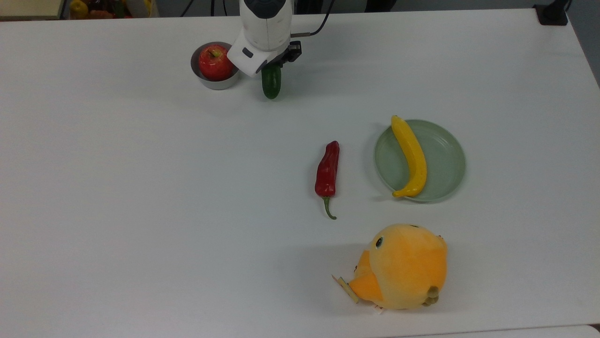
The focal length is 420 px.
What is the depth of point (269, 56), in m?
0.772
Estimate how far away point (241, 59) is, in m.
0.775
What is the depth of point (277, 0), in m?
0.634
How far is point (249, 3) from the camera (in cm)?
63.4
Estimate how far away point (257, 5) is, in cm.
63.3
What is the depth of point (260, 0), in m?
0.632
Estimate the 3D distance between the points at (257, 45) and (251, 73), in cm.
5.5
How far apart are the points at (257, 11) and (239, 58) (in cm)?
15.0
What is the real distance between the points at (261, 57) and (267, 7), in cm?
14.4
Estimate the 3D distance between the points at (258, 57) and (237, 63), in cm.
4.1
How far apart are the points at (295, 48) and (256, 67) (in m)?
0.151
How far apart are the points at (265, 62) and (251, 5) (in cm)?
16.0
